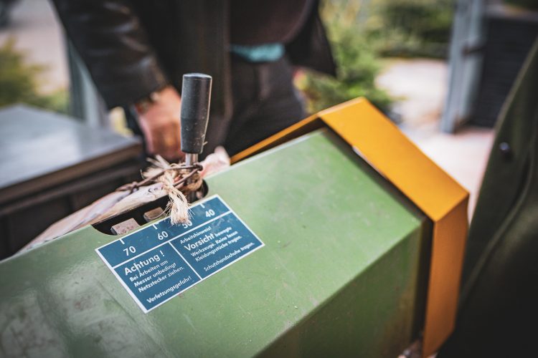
**Question:** Looking at the picture, what's the actual width of the yellow metal bracket at (414, 187)?
**Answer:** 30.6 cm

**Question:** How far does the numbered scale at (178, 253) extend at its longest?
**Answer:** 13.5 cm

**Question:** What's the grasp width for the black knob at (194, 111)?
**Answer:** 2.7 cm

**Question:** What is the true length of the black knob at (194, 111), not its size in pixels?
**Answer:** 8.0 cm

